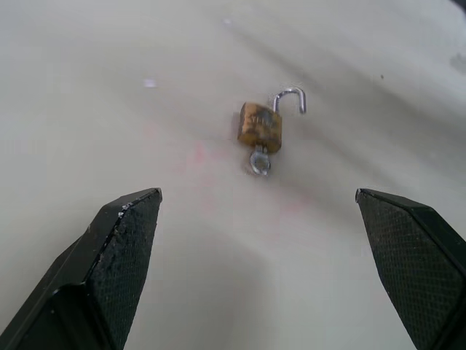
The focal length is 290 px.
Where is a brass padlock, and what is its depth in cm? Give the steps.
Location: (259, 131)
Opposite edges: (242, 108), (281, 133)
Size in pixels = sqrt((281 - 242)^2 + (133 - 108)^2) = 46 px
Physical size: about 2.5 cm
Depth = focal length * physical size / size in pixels = 290 * 2.5 / 46 = 15.8 cm
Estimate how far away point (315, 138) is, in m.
0.168
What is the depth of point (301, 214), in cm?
13.5
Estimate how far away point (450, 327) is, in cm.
6.1
